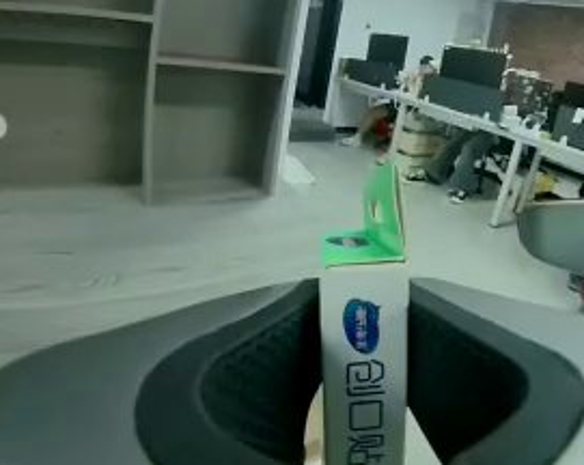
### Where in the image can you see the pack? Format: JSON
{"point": [363, 410]}

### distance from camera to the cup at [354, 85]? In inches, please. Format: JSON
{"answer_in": null}

